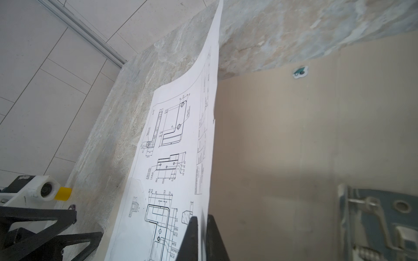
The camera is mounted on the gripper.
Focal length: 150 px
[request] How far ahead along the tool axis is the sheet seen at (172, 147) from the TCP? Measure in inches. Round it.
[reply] 4in
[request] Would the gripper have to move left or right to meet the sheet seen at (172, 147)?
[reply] left
